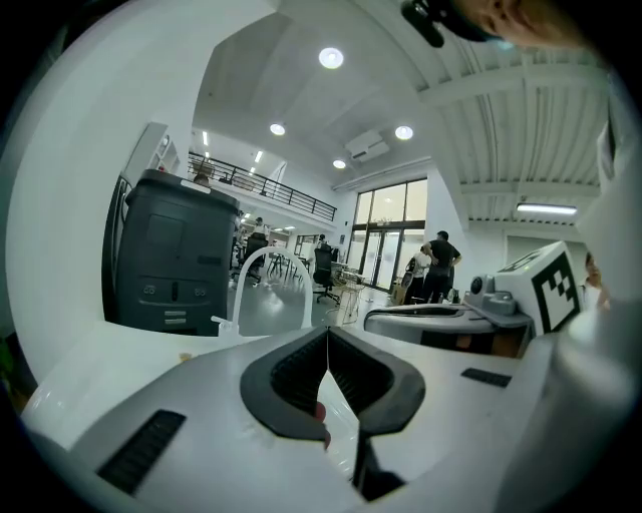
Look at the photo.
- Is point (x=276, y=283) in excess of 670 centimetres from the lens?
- nope
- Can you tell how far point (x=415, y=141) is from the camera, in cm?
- 373 centimetres
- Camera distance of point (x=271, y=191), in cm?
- 562 centimetres
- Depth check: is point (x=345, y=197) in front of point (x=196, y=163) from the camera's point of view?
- nope
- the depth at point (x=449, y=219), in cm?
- 352 centimetres
